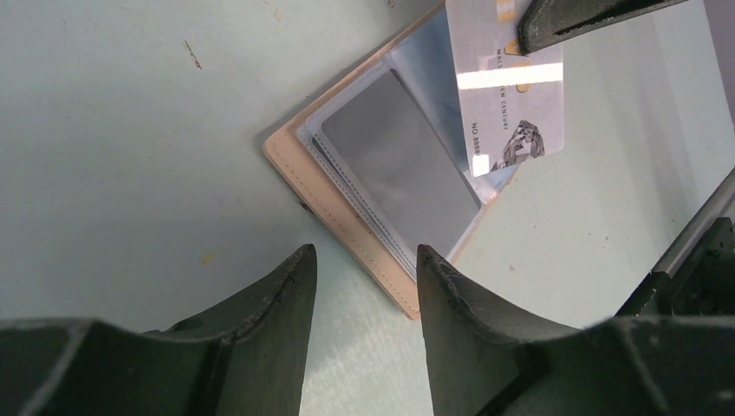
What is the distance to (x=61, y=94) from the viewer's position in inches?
4.51

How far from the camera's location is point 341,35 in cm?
17.1

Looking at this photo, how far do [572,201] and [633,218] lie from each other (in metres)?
0.09

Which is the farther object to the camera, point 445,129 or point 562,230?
point 562,230

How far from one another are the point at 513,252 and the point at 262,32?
17.9 centimetres

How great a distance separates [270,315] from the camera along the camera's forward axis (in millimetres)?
82

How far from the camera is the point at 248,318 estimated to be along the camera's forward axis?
7.8cm

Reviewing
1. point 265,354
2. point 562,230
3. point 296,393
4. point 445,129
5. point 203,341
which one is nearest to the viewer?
point 203,341

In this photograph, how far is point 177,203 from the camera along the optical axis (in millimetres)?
129

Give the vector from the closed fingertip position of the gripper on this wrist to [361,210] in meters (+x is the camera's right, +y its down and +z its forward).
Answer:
(-0.002, -0.017, 0.012)

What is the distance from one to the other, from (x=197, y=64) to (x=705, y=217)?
0.51 metres

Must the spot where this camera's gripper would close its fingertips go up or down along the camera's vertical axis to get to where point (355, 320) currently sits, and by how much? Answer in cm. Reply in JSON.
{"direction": "down", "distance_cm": 3.1}

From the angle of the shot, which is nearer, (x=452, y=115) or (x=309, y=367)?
(x=309, y=367)

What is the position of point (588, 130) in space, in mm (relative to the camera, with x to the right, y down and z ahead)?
(168, -61, 285)

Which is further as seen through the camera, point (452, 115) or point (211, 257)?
point (452, 115)

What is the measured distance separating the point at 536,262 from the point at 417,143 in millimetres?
120

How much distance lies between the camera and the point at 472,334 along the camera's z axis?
68mm

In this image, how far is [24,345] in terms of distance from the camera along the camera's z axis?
0.106 feet

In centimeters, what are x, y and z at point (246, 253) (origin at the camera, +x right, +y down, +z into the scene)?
(-4.6, 1.7, 14.0)

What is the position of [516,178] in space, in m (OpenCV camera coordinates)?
(0.091, -0.019, 0.230)

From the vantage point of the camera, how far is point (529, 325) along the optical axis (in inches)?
2.81

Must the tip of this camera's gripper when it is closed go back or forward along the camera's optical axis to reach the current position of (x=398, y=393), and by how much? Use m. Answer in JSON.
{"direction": "forward", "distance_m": 0.021}

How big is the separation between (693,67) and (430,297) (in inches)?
20.34

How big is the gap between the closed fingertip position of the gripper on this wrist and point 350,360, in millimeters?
49

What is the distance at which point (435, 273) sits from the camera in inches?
4.34

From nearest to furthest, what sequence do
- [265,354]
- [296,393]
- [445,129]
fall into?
[265,354] → [296,393] → [445,129]

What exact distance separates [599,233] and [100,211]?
307mm
